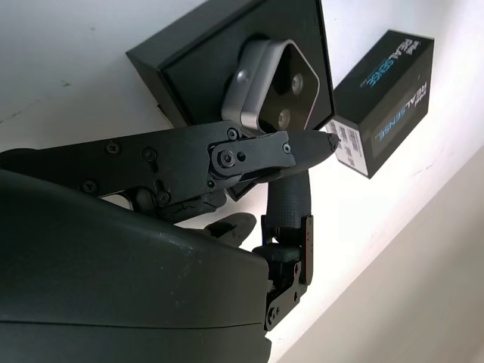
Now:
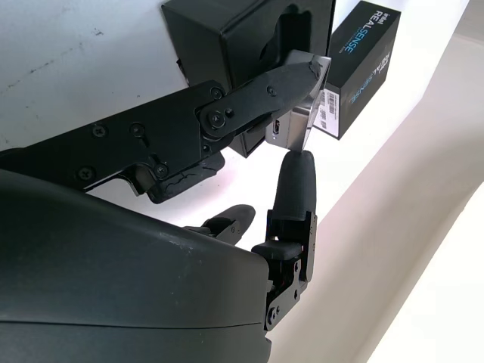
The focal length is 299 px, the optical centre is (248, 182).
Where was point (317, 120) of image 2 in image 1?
[343, 156]
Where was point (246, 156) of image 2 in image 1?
[235, 199]
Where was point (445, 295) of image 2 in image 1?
out of view
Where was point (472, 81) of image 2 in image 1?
out of view
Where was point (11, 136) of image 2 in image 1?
out of view
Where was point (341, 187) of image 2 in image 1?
[396, 227]
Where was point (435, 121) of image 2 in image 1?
out of view
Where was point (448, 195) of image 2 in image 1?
out of view
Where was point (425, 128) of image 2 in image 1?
out of view
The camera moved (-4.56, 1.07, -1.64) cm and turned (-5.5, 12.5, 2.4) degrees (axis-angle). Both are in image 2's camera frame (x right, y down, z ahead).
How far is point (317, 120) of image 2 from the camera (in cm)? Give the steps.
In image 1: (343, 156)
Lens distortion: small
Without the rotation = (343, 156) rotated by (5.5, -12.5, -2.4) degrees = (274, 126)
Disparity in x = 274 − 317 = -43 px
Pixels from centre = 274 − 248 = 26 px
Depth = (focal length × move right − pixels from centre × move ahead) ÷ disparity = (299 × (-4.56) − 26 × (-1.64)) ÷ (-43) = (-1363.44 − (-42.64)) ÷ (-43) = -1320.8 ÷ (-43) = 30.7 cm
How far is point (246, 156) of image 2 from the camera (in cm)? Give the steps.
In image 1: (235, 199)
Lens distortion: small
Without the rotation = (235, 199) rotated by (5.5, -12.5, -2.4) degrees = (168, 172)
Disparity in x = 168 − 246 = -78 px
Pixels from centre = 168 − 248 = -80 px
Depth = (focal length × move right − pixels from centre × move ahead) ÷ disparity = (299 × (-4.56) − (-80) × (-1.64)) ÷ (-78) = (-1363.44 − 131.2) ÷ (-78) = -1494.64 ÷ (-78) = 19.2 cm
